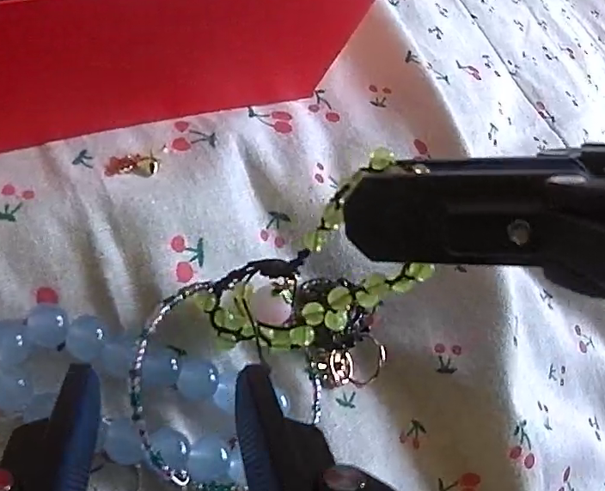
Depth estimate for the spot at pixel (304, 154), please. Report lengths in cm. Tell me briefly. The spot at pixel (304, 154) sits about 18.8 centimeters away.
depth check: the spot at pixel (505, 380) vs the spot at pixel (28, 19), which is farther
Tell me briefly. The spot at pixel (505, 380) is the more distant one.
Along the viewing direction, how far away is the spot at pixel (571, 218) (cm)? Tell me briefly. It's roughly 8.0 centimeters from the lens.
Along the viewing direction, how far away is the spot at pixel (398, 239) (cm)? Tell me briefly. Close to 11.0 centimeters.
